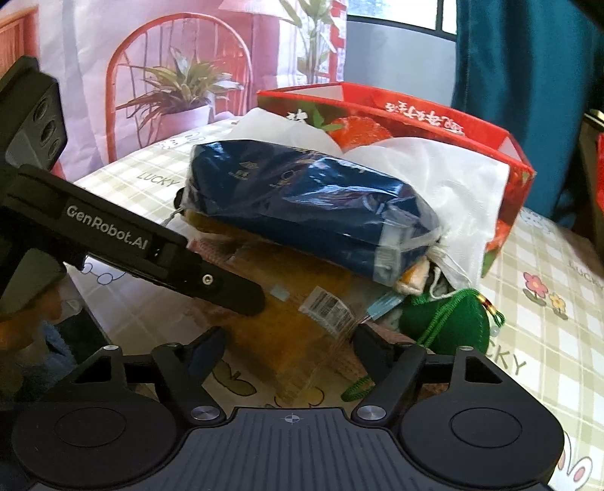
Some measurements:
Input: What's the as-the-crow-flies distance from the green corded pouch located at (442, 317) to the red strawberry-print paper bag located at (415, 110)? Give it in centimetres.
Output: 37.6 centimetres
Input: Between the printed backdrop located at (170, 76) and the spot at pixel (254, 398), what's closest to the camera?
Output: The spot at pixel (254, 398)
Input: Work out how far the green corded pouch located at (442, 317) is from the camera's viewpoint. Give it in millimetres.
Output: 144 millimetres
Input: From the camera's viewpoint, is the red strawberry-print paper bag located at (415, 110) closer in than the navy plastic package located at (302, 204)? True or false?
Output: False
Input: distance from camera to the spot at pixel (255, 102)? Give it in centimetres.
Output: 72.3 centimetres
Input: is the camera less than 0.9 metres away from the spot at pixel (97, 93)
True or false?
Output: True
